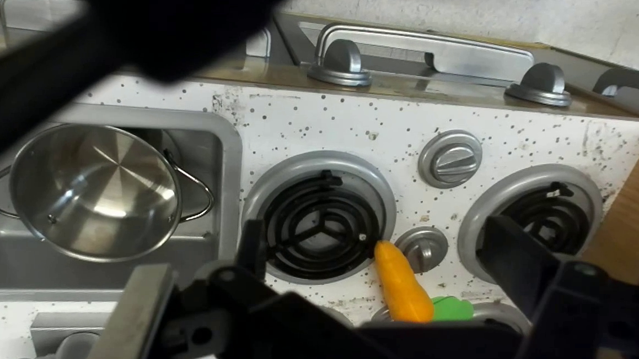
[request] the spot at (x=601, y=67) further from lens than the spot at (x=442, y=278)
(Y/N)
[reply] Y
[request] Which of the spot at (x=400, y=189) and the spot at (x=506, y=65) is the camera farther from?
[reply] The spot at (x=506, y=65), by depth.
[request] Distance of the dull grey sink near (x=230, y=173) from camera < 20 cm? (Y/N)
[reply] N
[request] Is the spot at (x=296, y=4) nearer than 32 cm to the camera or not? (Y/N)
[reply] N
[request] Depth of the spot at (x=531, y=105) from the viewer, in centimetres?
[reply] Close to 33.9 cm.
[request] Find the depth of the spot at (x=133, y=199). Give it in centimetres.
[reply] Roughly 35.0 cm from the viewpoint.
